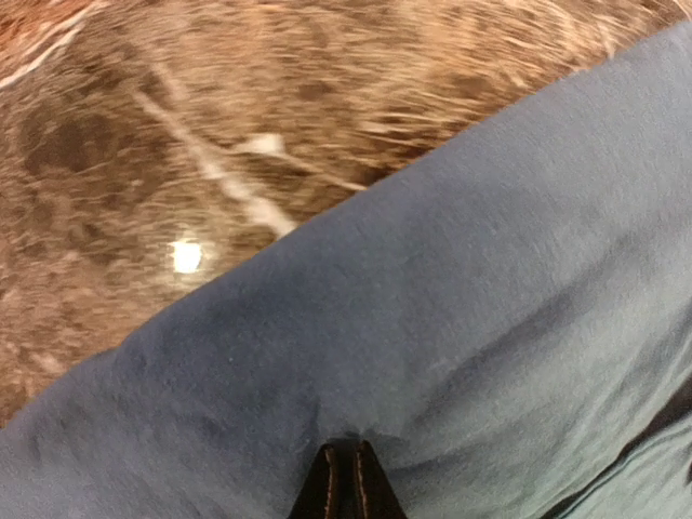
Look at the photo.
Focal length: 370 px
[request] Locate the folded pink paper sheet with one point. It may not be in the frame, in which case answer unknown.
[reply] unknown
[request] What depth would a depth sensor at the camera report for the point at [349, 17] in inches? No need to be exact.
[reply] Approximately 4 inches.
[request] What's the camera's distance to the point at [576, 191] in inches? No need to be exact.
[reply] Approximately 4 inches.
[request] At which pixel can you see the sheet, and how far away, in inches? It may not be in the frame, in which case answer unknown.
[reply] [454, 281], 4 inches
